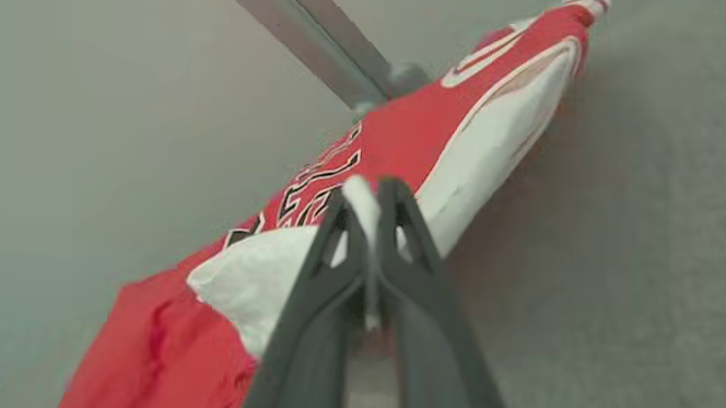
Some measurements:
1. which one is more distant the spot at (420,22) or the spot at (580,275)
the spot at (420,22)
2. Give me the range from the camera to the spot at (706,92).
about 215 mm
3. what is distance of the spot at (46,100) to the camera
about 564 mm
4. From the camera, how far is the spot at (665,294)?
about 184 mm
